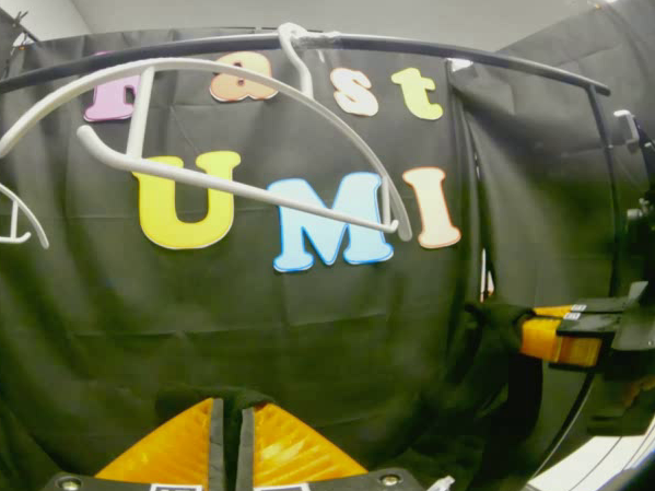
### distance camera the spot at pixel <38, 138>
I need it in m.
0.803 metres

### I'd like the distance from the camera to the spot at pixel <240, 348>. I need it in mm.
966 millimetres

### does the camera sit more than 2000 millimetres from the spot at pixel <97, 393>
nope

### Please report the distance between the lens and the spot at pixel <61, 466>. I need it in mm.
708 millimetres

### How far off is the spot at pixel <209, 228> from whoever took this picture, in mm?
995 millimetres

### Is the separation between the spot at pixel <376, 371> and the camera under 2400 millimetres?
yep

